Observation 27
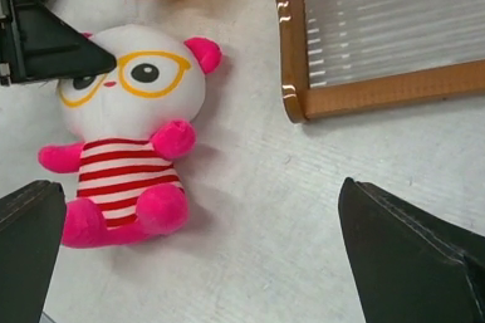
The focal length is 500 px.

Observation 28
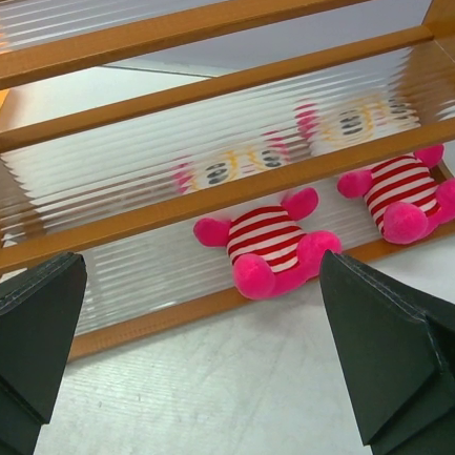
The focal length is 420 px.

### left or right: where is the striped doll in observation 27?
Left

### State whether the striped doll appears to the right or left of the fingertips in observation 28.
Right

